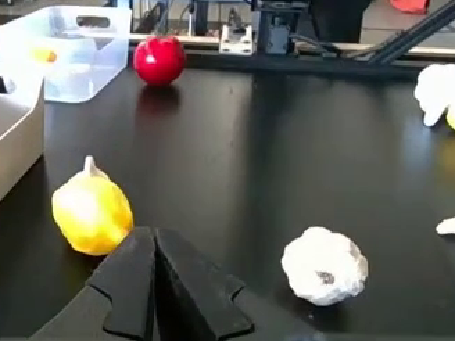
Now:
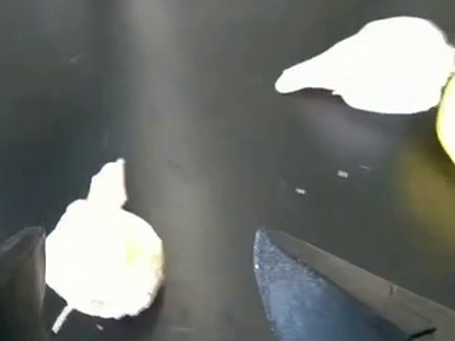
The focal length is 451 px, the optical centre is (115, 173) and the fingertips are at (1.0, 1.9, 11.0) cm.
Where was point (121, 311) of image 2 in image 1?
[339, 287]
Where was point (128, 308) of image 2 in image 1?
[344, 286]
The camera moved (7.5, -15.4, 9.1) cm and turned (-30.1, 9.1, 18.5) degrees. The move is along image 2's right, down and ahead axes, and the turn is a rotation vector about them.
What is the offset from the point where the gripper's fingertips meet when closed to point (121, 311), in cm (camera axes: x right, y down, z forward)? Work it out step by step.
In image 1: (339, 287)
Lens distortion: small
With the camera's turn undone = (339, 287) rotated by (30.1, -9.1, -18.5) degrees = (249, -17)
Disparity in y = -17 − 311 = -328 px
Pixels from centre = -17 − 173 = -190 px
Depth = (focal length × move down − pixels from centre × move ahead) ÷ disparity = (451 × (-15.4) − (-190) × 9.1) ÷ (-328) = (-6945.4 − (-1729)) ÷ (-328) = -5216.4 ÷ (-328) = 15.9 cm
Right of the camera = (x − centre x) × depth ÷ focal length = (121 − 115) × 15.9 ÷ 451 = 0.2 cm
Down from the camera = (y − centre y) × depth ÷ focal length = (311 − 173) × 15.9 ÷ 451 = 4.9 cm
Offset = (right, down, depth) − fingertips = (0.2, 4.9, 15.9) − (1.0, 1.9, 11.0) = (-0.8, 3.0, 4.9) cm
Would the fingertips close on that exact spot? no
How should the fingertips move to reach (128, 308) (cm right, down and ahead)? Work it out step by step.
In image 1: (344, 286)
Lens distortion: small
With the camera's turn undone = (344, 286) rotated by (30.1, -9.1, -18.5) degrees = (253, -20)
Disparity in y = -20 − 308 = -328 px
Pixels from centre = -20 − 173 = -193 px
Depth = (focal length × move down − pixels from centre × move ahead) ÷ disparity = (451 × (-15.4) − (-193) × 9.1) ÷ (-328) = (-6945.4 − (-1756.3)) ÷ (-328) = -5189.1 ÷ (-328) = 15.8 cm
Right of the camera = (x − centre x) × depth ÷ focal length = (128 − 115) × 15.8 ÷ 451 = 0.5 cm
Down from the camera = (y − centre y) × depth ÷ focal length = (308 − 173) × 15.8 ÷ 451 = 4.7 cm
Offset = (right, down, depth) − fingertips = (0.5, 4.7, 15.8) − (1.0, 1.9, 11.0) = (-0.5, 2.8, 4.8) cm
Would the fingertips close on that exact spot? no
